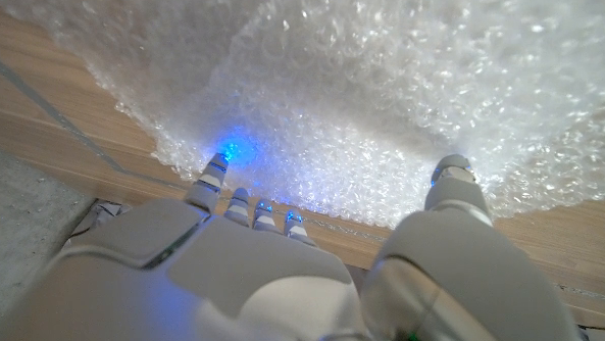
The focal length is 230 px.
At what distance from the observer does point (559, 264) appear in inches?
10.75

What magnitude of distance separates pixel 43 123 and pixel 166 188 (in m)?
0.14

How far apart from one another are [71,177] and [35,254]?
192 mm

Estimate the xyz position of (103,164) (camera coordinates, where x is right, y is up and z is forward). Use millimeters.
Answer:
(-279, 7, 310)

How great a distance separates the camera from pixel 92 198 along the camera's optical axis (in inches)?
21.35

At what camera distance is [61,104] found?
0.643ft

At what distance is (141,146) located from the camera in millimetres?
236

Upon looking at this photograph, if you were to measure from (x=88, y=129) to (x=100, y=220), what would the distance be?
38.8 cm

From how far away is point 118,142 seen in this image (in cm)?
23.8

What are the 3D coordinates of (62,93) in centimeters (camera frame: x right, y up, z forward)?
(-19.5, 5.8, 18.1)

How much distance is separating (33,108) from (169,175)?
13.0 cm

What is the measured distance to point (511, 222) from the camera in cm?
20.9

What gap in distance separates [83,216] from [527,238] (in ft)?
2.62

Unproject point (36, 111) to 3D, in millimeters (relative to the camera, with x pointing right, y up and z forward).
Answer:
(-260, 53, 216)

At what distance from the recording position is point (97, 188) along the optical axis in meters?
0.43

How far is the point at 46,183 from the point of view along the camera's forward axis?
0.43 metres

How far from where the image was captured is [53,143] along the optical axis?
279 mm
